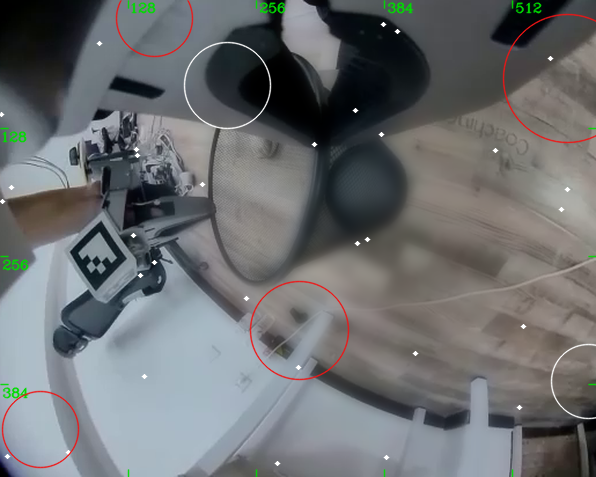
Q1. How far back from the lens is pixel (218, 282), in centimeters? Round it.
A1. 133 cm

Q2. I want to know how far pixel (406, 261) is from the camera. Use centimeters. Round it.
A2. 43 cm

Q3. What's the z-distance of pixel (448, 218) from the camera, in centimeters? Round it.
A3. 32 cm

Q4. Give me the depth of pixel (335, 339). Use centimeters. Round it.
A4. 78 cm

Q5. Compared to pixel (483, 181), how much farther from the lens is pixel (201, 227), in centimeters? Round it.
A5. 88 cm

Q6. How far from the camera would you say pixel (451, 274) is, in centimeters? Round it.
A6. 36 cm

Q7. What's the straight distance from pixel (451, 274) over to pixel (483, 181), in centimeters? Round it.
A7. 26 cm

